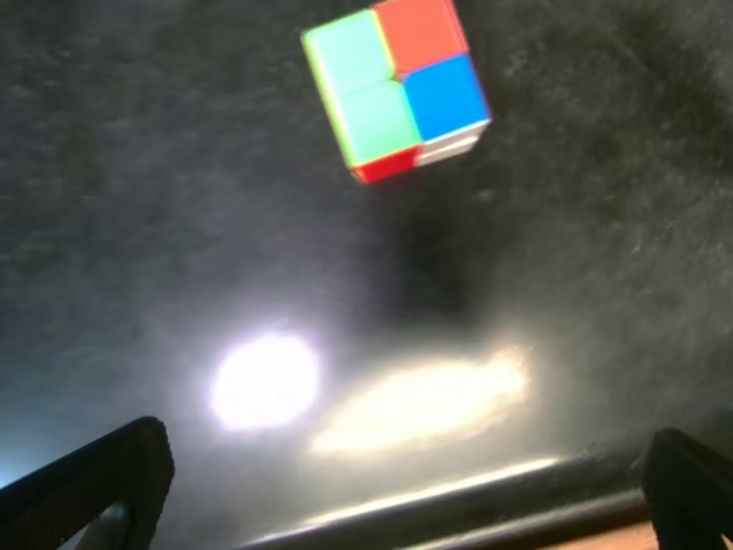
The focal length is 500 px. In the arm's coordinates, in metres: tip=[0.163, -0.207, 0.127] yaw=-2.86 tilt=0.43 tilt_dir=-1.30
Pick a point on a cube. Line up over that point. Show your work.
Cube: at (388, 54)
Where the gripper would land: (410, 328)
Gap right in the picture ≈ -0.010 m
Gap up in the picture ≈ 0.103 m
Picture right, in the arm's axes = (cos(yaw), sin(yaw)) = (cos(-2.86), sin(-2.86)) = (-0.961, -0.278)
Picture up, in the arm's axes = (-sin(yaw), cos(yaw)) = (0.278, -0.961)
Move = gap right × picture right + gap up × picture up = -0.010 × (-0.961, -0.278) + 0.103 × (0.278, -0.961) = (0.038, -0.096) m
Target = tip + move = (0.163, -0.207) + (0.038, -0.096) = (0.201, -0.303) m
Length of the move = √(0.038² + (-0.096)²) = 0.103 m
Lined up to begin with (within 0.02 m)? 0.103 ≥ 0.02, so no
